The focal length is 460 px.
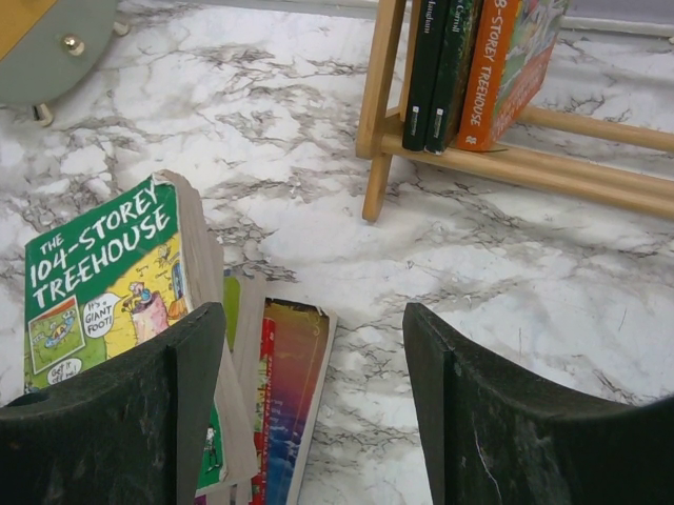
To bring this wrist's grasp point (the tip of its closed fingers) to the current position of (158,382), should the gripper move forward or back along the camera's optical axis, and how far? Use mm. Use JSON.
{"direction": "back", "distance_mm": 58}

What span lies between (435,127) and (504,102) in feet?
0.226

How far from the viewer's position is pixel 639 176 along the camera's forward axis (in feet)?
1.158

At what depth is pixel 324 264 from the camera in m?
0.423

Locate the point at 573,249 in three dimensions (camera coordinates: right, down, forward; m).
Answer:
(0.205, -0.002, 0.397)

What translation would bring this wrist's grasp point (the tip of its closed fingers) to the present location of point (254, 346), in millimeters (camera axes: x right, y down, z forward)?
(-53, 51, 191)

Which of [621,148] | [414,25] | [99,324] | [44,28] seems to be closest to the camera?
[99,324]

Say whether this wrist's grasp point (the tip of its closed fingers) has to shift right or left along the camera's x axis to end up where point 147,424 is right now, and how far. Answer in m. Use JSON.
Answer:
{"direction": "left", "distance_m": 0.028}

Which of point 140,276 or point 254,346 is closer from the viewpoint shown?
point 140,276

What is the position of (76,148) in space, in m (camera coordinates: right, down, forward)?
(-0.300, -0.119, 0.518)

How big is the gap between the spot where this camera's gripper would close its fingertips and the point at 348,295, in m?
0.261

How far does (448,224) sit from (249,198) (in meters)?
0.197

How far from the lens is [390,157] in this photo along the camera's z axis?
40.4 centimetres

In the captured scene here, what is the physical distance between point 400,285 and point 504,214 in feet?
0.384

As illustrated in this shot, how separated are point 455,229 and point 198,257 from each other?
239 millimetres

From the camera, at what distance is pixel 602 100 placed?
44.9 centimetres

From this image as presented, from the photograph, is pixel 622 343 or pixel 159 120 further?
pixel 159 120

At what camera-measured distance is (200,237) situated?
295mm

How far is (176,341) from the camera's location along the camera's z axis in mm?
106

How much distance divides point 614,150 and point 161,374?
1.515ft

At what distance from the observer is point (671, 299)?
37.0cm

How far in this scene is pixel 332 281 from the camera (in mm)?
416

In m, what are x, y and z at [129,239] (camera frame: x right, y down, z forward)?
(-0.136, -0.009, 0.295)

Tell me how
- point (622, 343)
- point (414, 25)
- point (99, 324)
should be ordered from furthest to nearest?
point (622, 343) → point (414, 25) → point (99, 324)

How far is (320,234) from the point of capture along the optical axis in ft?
1.429

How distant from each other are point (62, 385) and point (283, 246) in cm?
35.4
